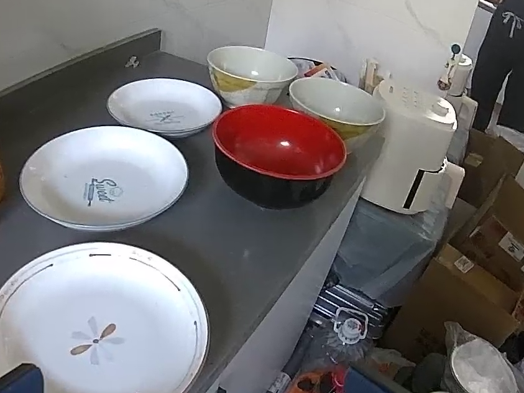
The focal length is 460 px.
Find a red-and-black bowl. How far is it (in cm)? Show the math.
Pixel: (280, 155)
Edge pixels: (213, 125), (331, 184)
Size in the image = sqrt((331 - 213)^2 + (184 - 125)^2) = 132 px
True size ≈ 15.8 cm
Depth = focal length * true size / size in the image = 460 * 15.8 / 132 = 55.1 cm
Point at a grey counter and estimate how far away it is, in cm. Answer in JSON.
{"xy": [250, 254], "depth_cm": 50.6}
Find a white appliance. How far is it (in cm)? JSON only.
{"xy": [412, 148], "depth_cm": 85.5}
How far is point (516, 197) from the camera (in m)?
1.065
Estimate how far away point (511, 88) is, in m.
1.646
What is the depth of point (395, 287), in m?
1.051
